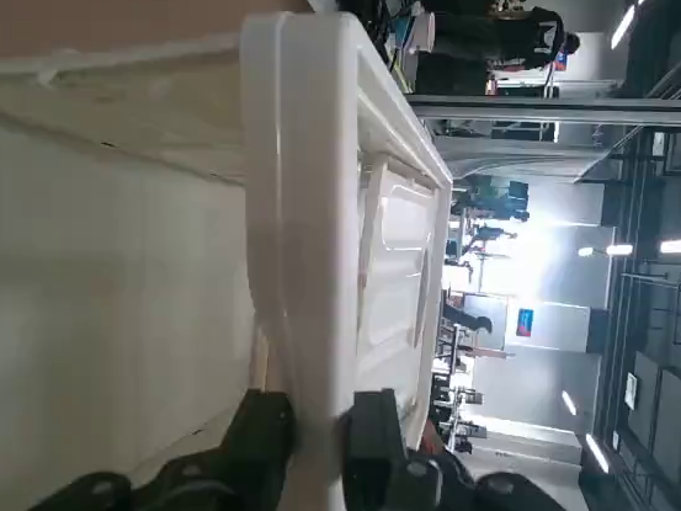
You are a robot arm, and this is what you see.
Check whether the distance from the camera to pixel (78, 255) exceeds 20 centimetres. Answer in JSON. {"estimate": true}
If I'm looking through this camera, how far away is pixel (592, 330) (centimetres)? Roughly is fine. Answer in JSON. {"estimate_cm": 671}
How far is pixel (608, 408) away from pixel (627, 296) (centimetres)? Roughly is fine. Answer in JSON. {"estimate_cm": 165}
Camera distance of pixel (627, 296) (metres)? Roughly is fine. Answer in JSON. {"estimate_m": 6.46}
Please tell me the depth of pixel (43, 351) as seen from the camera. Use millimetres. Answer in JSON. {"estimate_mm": 296}
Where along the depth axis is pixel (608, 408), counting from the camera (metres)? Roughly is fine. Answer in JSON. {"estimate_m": 6.68}
